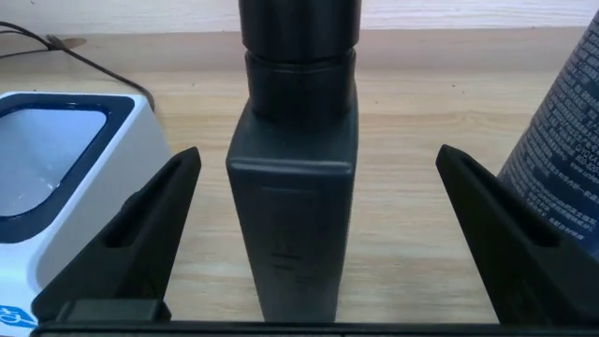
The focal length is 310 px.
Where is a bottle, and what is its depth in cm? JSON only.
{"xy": [299, 187], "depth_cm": 7.6}
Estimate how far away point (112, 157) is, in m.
0.148
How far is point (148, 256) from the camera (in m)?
0.079
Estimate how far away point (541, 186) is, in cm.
12.1
